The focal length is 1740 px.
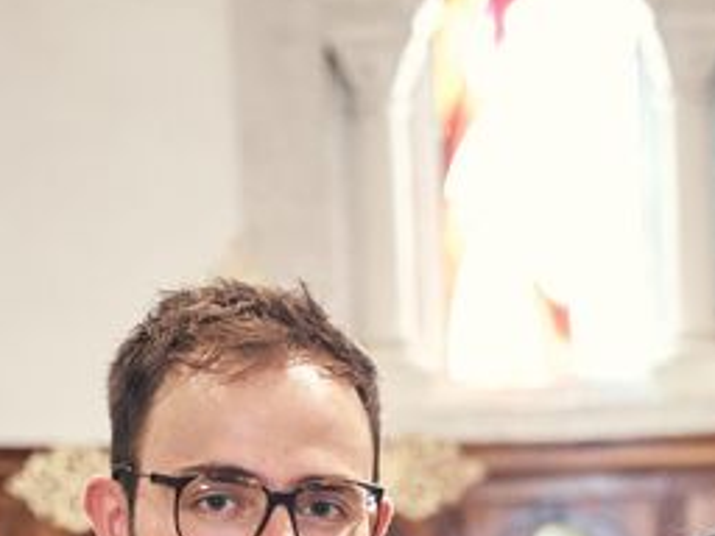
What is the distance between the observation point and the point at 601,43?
6.65m

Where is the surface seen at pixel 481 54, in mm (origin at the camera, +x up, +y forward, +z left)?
(809, 6673, -474)

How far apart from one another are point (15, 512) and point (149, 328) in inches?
168

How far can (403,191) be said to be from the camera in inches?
252

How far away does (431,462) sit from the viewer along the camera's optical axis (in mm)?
5728

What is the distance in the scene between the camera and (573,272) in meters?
6.51

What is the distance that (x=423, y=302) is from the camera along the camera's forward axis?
6.51 meters

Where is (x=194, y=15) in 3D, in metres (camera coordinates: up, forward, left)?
(0.87, 6.18, 0.56)

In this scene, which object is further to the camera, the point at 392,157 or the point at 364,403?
the point at 392,157

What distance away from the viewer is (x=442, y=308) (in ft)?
21.4

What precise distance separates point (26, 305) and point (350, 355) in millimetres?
4292

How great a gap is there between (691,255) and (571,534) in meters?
1.09

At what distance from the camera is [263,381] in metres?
1.74

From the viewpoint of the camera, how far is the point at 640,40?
6576 millimetres

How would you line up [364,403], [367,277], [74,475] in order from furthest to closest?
[367,277] > [74,475] > [364,403]

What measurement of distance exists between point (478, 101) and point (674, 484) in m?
1.66

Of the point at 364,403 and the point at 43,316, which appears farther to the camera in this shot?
the point at 43,316

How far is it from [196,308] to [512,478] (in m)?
4.38

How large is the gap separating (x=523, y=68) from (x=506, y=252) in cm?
71

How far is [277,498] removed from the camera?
1.70m

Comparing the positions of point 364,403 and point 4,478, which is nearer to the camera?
point 364,403

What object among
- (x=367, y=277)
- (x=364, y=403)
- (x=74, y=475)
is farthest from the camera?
(x=367, y=277)

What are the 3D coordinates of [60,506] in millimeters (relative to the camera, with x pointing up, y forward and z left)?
(-708, 5217, 877)
